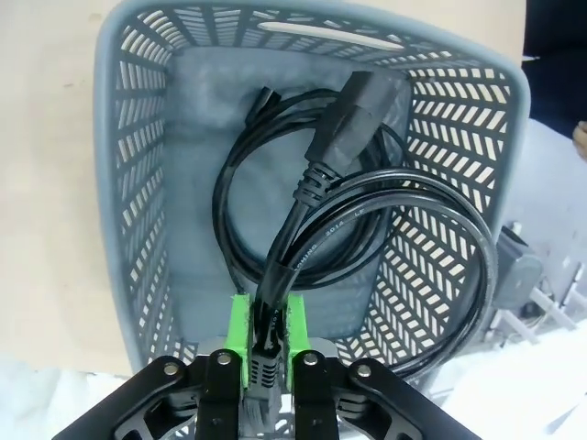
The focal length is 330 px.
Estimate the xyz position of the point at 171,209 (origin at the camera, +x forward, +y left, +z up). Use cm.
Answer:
(26.0, 10.0, 1.5)

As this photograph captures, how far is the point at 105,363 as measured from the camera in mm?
321

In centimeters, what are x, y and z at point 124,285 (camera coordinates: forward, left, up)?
(15.3, 8.6, -2.9)

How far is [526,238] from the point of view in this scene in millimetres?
1555

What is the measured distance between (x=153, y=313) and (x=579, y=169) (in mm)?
2235

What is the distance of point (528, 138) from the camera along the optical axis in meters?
1.298

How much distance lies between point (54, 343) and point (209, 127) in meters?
0.302

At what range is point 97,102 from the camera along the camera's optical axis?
11.4 cm

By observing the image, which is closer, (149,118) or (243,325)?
(243,325)

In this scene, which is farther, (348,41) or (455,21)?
(455,21)

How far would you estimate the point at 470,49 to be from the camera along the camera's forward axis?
134 mm

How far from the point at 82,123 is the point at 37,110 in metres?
0.047

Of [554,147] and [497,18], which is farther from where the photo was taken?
[554,147]

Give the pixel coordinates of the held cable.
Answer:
(320, 228)

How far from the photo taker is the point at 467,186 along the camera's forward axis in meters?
0.205

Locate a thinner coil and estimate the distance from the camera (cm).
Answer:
(222, 211), 25.5 cm

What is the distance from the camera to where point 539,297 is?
128.1 centimetres

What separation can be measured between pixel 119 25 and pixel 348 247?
0.251 meters

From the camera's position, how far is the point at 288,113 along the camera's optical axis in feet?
0.789
